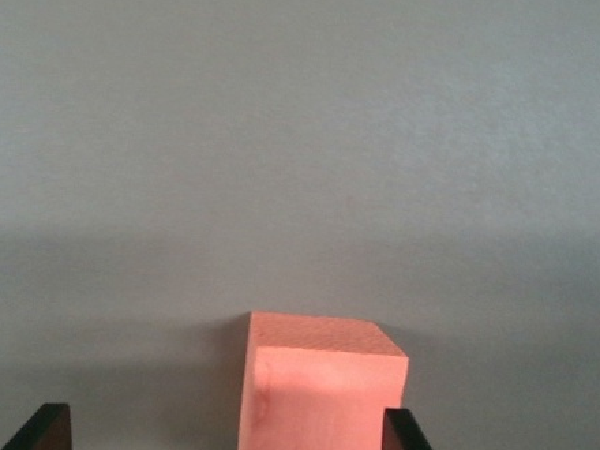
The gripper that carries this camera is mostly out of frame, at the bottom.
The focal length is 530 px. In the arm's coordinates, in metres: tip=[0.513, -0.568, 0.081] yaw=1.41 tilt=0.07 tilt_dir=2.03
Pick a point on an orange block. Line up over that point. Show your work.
Orange block: pixel (325, 378)
Where the gripper would land: (229, 360)
Error right in the image ≈ 0.035 m
Error up in the image ≈ 0.009 m (measured in the arm's xy plane; from this camera angle, the point appears below the landing spot)
Image right, in the arm's axes = (cos(yaw), sin(yaw)) = (cos(1.41), sin(1.41)) = (0.160, 0.987)
Image up, in the arm's axes = (-sin(yaw), cos(yaw)) = (-0.987, 0.160)
Move = error right × image right + error up × image up = 0.035 × (0.160, 0.987) + 0.009 × (-0.987, 0.160) = (-0.003, 0.036) m
New position = tip + move = (0.513, -0.568) + (-0.003, 0.036) = (0.510, -0.532) m
Distance to move = √((-0.003)² + 0.036²) = 0.036 m
Lined up before moving (within 0.02 m)? 0.036 ≥ 0.02, so no
